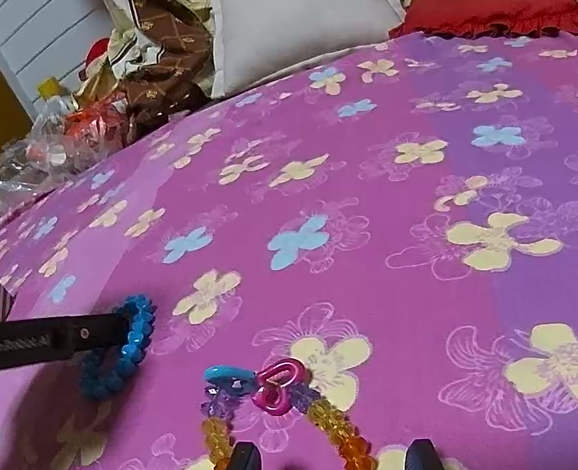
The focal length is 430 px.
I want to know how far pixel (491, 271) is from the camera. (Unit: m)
About 0.165 metres
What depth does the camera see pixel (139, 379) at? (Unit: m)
About 0.201 metres
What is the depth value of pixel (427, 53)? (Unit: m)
About 0.486 metres
